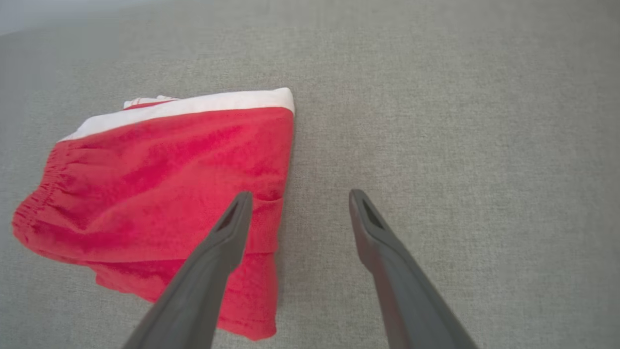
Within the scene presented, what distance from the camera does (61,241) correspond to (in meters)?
0.149

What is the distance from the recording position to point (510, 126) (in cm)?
18.2

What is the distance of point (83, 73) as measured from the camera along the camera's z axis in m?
0.259

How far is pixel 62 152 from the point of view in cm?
16.9

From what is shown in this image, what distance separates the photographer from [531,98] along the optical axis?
0.186 meters

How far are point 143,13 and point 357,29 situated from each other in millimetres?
250

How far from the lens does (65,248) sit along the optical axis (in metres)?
0.149

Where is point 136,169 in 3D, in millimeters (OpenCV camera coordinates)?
(-123, -4, 169)

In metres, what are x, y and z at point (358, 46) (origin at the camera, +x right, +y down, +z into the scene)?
(0.043, -0.113, 0.221)

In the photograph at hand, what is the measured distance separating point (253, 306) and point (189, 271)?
8.8 centimetres

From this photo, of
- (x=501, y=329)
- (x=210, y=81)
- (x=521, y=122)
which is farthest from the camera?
(x=210, y=81)

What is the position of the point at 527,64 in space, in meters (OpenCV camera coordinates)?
(0.178, -0.090, 0.196)

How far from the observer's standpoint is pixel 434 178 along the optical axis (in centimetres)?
17.6

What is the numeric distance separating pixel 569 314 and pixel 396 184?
0.470 ft

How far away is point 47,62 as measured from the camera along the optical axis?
0.278 metres

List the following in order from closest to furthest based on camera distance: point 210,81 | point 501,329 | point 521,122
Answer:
point 501,329
point 521,122
point 210,81

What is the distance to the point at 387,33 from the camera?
0.728ft

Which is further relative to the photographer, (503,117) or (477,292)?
(503,117)

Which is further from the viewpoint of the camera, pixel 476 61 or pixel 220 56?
pixel 220 56

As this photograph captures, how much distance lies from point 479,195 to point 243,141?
0.564 feet

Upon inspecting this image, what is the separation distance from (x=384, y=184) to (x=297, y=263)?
0.087 m

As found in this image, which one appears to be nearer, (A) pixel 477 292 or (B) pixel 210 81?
(A) pixel 477 292

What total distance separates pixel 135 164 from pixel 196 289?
0.479 ft
